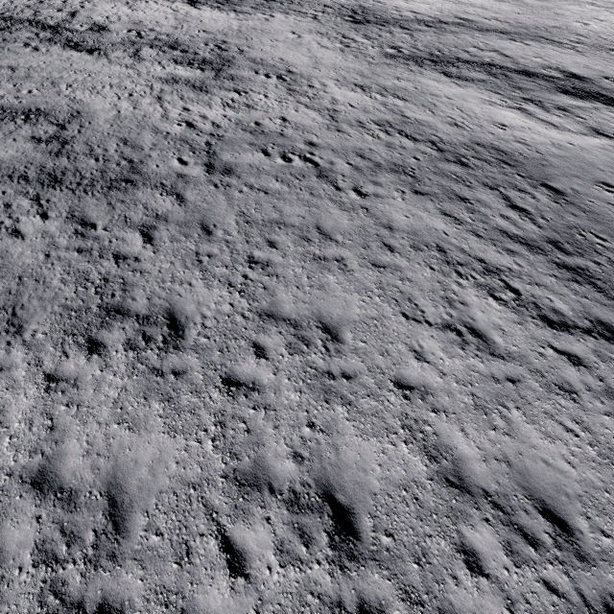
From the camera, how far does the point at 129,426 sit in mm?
6578

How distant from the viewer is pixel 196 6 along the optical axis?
113 ft

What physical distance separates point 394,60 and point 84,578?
3283cm

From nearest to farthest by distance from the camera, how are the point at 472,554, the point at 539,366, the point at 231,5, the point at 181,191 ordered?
the point at 472,554
the point at 539,366
the point at 181,191
the point at 231,5

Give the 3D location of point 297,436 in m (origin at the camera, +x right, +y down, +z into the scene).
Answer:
(-0.20, 2.78, 6.61)

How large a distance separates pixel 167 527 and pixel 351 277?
745 centimetres

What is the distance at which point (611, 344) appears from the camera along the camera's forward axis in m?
8.45

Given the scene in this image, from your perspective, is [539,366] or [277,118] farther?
[277,118]

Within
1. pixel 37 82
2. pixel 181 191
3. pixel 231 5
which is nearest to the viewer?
pixel 181 191

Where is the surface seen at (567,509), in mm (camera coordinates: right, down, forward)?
(5064, 3945, 5969)

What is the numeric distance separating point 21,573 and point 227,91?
22.3 m

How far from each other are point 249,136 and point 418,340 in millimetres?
13029

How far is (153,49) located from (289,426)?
30.2m

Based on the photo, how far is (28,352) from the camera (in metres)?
7.53

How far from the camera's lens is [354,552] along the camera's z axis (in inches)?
213

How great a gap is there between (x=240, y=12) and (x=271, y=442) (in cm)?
4426

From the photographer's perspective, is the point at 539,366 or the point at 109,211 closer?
the point at 539,366

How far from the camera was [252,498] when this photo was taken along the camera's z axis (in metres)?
5.86

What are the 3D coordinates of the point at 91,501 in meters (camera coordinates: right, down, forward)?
(-4.01, 3.62, 5.72)

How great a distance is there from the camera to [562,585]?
5.25 meters

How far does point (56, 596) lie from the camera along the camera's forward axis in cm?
491

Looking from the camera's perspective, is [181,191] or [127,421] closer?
[127,421]

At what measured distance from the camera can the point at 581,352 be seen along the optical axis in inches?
325
